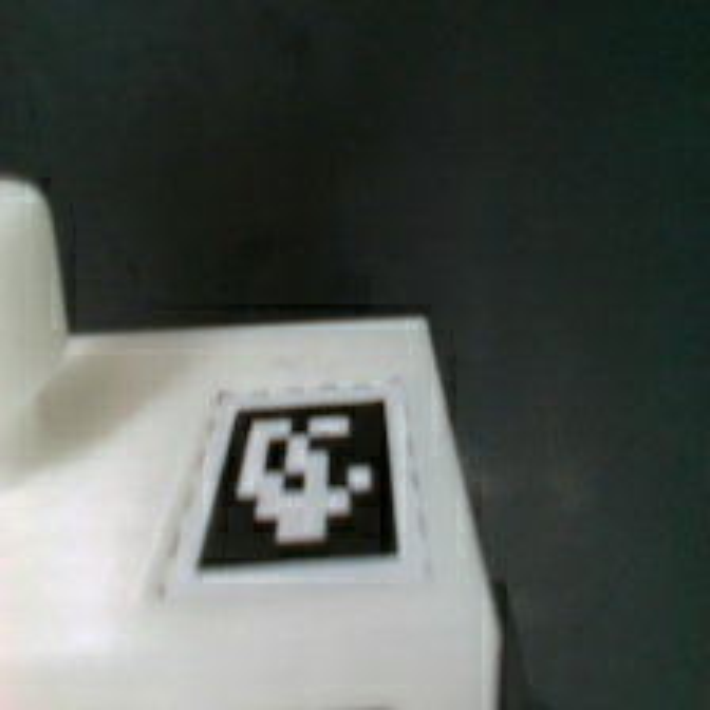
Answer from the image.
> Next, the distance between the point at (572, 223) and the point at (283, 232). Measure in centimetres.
approximately 7.6 cm
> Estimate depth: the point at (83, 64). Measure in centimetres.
approximately 12.4 cm
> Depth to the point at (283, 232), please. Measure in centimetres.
approximately 13.2 cm
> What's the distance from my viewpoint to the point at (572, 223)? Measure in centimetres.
approximately 13.2 cm
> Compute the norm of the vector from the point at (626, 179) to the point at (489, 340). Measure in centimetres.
approximately 4.1 cm
